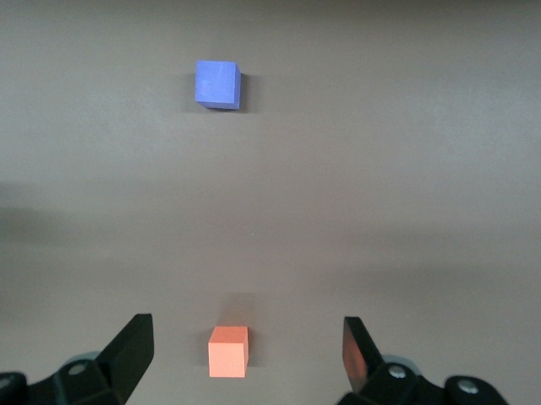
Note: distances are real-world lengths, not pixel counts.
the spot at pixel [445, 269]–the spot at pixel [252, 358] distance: 38.6 cm
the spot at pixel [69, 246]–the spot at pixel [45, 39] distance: 35.7 cm
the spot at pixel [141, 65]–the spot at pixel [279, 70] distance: 23.0 cm
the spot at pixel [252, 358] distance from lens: 60.8 cm
